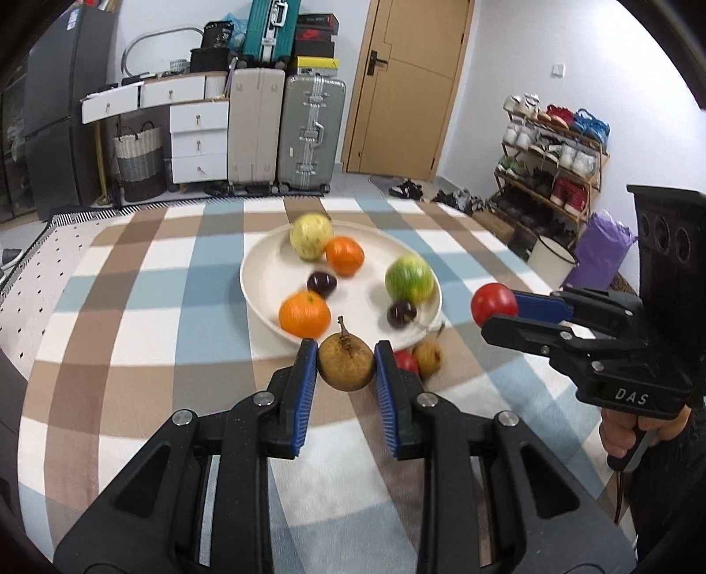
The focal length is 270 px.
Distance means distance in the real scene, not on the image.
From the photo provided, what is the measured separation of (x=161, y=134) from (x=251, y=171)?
774mm

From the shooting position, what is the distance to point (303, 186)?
5.689ft

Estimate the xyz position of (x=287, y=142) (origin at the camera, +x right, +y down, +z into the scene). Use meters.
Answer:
(-0.362, -0.844, 1.527)

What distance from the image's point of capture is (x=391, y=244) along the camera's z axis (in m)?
0.368

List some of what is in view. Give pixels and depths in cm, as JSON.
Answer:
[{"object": "pale yellow fruit", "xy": [310, 236], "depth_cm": 32.1}, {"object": "green-and-yellow fruit", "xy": [409, 278], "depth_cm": 28.1}, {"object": "cream plate", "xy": [264, 304], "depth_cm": 26.9}, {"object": "brown stemmed fruit", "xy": [346, 362], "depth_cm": 11.7}, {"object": "small yellow-brown fruit", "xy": [428, 357], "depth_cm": 22.5}, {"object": "checked desk", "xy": [132, 318], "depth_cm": 22.5}]

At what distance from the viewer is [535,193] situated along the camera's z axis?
4.523 ft

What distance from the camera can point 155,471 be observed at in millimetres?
45

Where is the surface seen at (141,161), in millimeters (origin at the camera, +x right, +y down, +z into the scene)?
(-1373, -778, 1315)

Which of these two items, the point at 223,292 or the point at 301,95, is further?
the point at 301,95

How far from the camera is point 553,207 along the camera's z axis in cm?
126.4

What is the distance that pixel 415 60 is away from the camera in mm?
1773

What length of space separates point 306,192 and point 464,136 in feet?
5.466

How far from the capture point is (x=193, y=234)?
1.209ft

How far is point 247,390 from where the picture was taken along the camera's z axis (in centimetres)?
19.8

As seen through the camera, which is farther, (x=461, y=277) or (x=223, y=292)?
(x=461, y=277)

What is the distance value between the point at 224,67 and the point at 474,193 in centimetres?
225.1

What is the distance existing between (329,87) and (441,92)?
1381 millimetres

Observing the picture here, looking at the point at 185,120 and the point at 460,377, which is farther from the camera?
the point at 185,120
